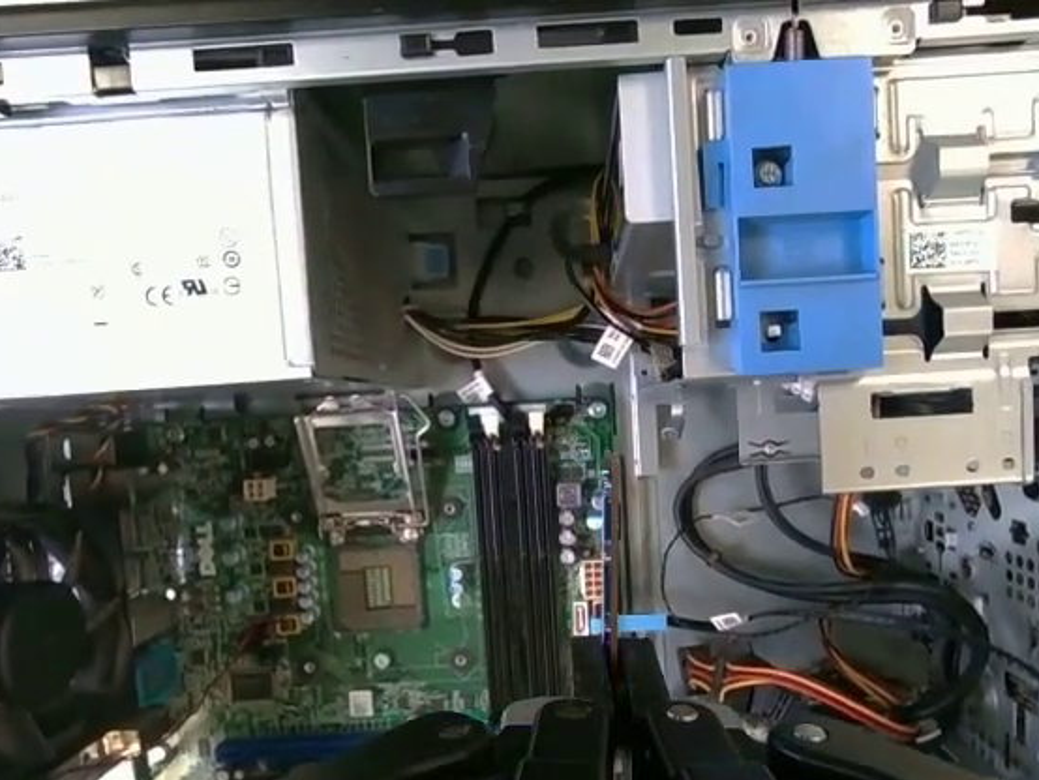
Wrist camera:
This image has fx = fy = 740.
How much length does the blue drive bracket at pixel (x=790, y=169) have? I need it in cm.
Answer: 8.2cm
How much is the width of the blue drive bracket at pixel (x=790, y=169)? I need it in cm.
Answer: 4.1cm
Say the depth of the blue drive bracket at pixel (x=790, y=169). I need it in cm.
Answer: 19.6cm
